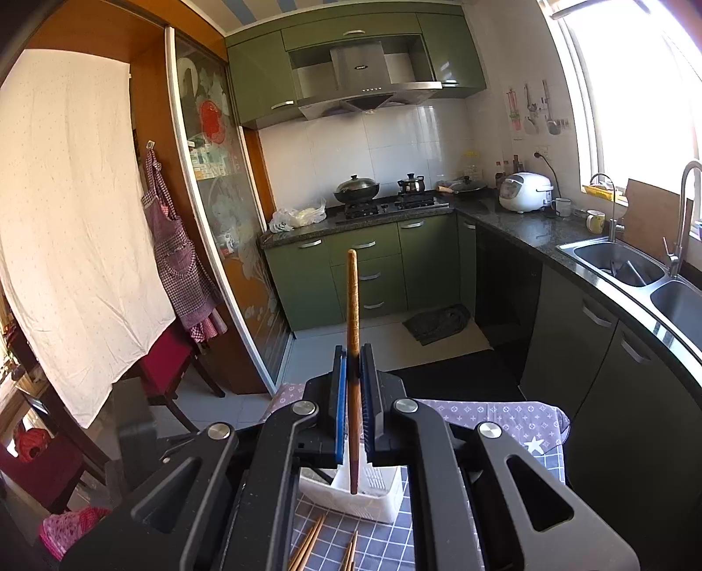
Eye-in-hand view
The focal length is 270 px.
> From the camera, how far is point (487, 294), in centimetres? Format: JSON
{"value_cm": 138.5}
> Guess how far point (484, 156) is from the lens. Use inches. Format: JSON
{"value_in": 68.6}
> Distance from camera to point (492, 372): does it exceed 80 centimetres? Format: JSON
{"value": true}
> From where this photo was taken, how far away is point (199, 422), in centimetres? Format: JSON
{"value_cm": 137.1}
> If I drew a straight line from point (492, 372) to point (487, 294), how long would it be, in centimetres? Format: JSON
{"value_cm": 43.9}
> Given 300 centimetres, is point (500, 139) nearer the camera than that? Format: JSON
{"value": true}
